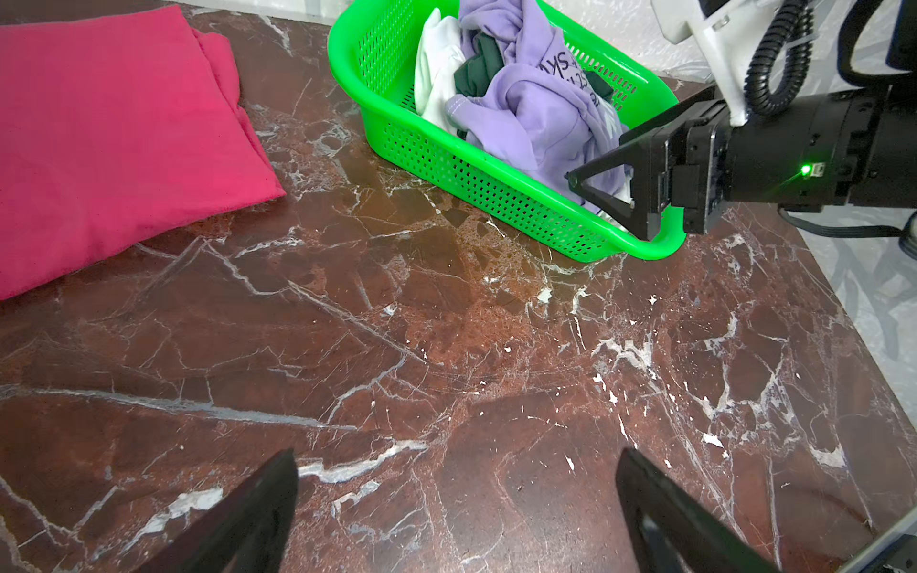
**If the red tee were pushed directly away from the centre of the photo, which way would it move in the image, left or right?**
left

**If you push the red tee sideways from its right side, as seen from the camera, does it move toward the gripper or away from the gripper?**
away from the gripper

